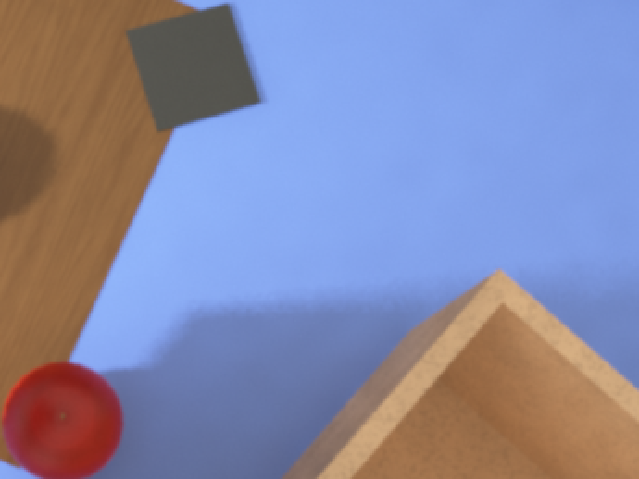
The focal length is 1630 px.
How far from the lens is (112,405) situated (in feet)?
3.174

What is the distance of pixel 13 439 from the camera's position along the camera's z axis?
956 mm

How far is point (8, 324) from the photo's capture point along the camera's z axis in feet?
3.354

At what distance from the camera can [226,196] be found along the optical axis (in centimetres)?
106.1
